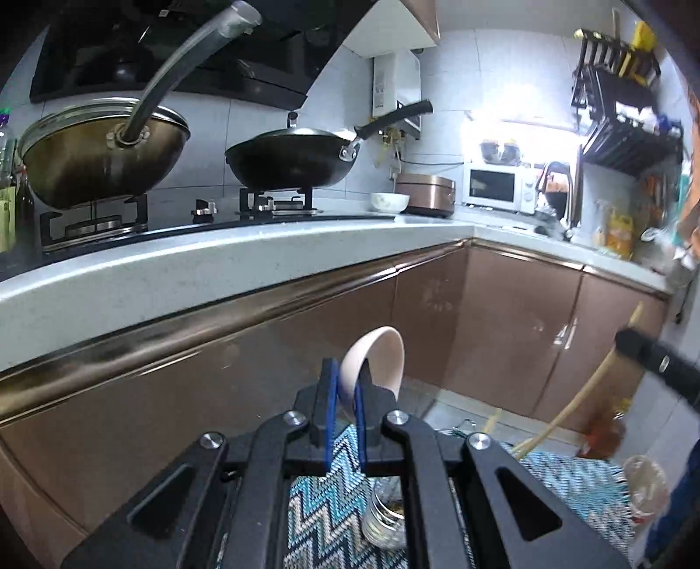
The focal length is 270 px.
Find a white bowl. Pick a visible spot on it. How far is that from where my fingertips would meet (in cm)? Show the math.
Where the fingertips would meet: pixel (345, 365), depth ≈ 13.1 cm
White bowl: pixel (390, 202), depth ≈ 112.7 cm
Forward = object depth − fingertip depth = 112.7 − 13.1 = 99.6 cm
Right of the fingertips ≈ 19.3 cm
Down from the fingertips ≈ -44.0 cm
Total distance = √(forward² + right² + down²) = √(99.6² + 19.3² + (-44.0)²) = 110.6 cm
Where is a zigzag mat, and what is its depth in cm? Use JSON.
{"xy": [324, 504], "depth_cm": 28.7}
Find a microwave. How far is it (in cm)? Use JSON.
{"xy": [499, 186], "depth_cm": 118.4}
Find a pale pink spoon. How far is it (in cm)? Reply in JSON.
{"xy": [376, 359], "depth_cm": 12.6}
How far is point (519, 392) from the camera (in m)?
0.883
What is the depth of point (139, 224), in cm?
33.4
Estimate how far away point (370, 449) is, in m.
0.067
